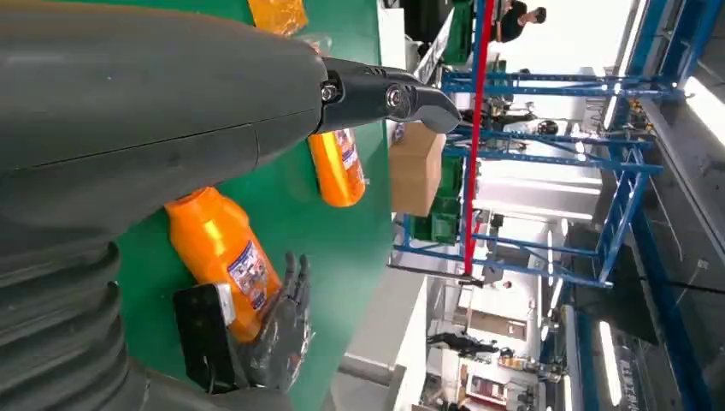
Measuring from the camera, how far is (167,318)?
39.9cm

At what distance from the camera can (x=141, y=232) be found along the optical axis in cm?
35.6

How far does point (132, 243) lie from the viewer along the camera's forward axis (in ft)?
1.140

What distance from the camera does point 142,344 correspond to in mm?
376

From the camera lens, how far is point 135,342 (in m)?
0.367

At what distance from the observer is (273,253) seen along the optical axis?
1.876 feet
